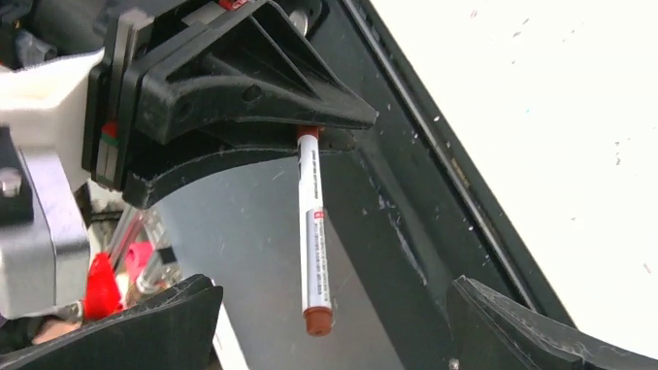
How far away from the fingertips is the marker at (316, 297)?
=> The marker at (316, 297) is 8 millimetres away.
